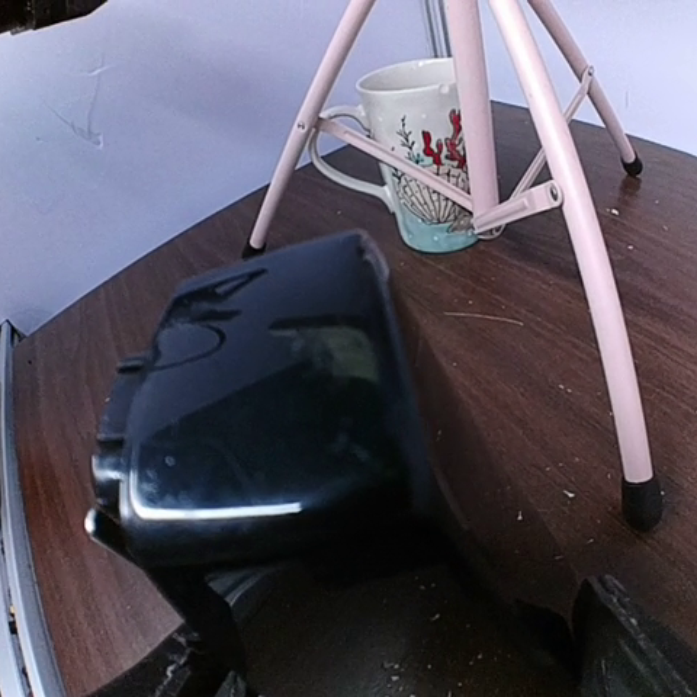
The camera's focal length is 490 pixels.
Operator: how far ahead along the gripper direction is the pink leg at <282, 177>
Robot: 30.5 centimeters.
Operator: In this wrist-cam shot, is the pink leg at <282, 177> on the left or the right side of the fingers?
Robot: Left.
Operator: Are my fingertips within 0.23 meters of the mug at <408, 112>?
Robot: No.
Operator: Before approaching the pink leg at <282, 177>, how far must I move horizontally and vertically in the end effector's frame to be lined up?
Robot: Left by 9.7 centimeters, up by 6.5 centimeters.
